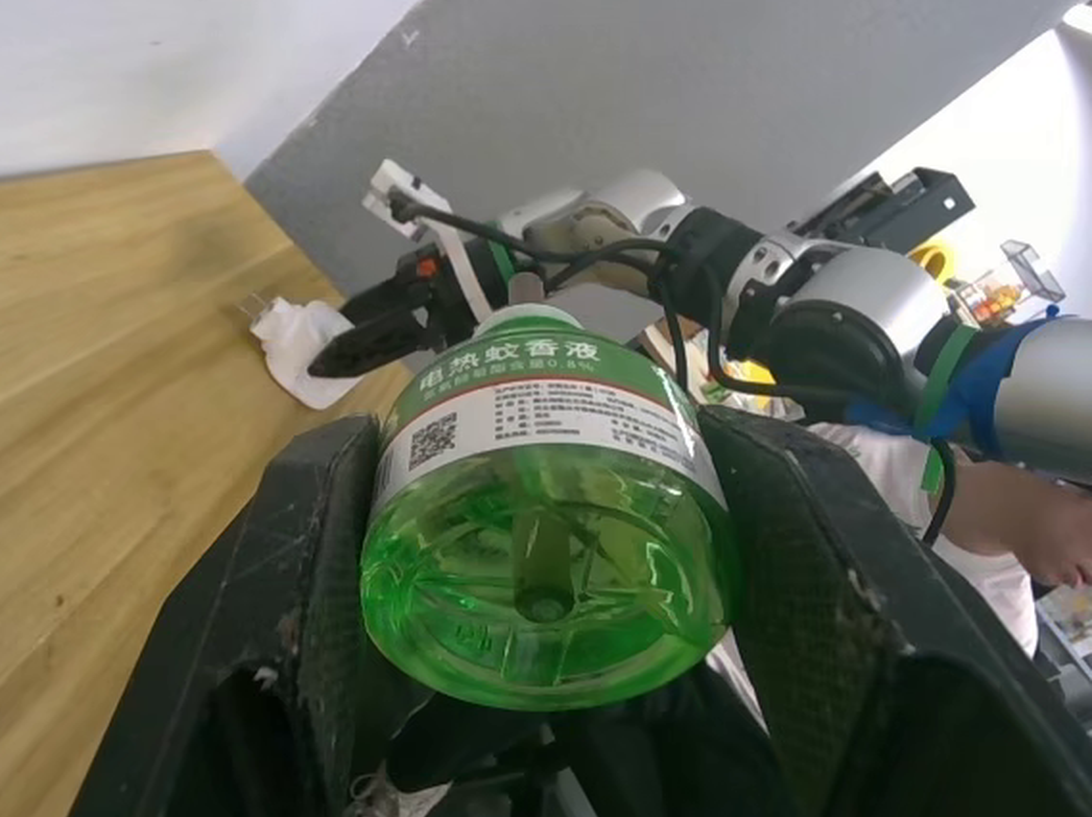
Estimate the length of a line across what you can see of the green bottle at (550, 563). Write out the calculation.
Real span ≈ 4.6 cm
Edge pixels: (525, 708), (591, 334)
Span in the image = sqrt((591 - 525)^2 + (708 - 334)^2) = 380 px
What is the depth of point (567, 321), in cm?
10.9
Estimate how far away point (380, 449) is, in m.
0.09
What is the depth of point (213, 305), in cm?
48.8
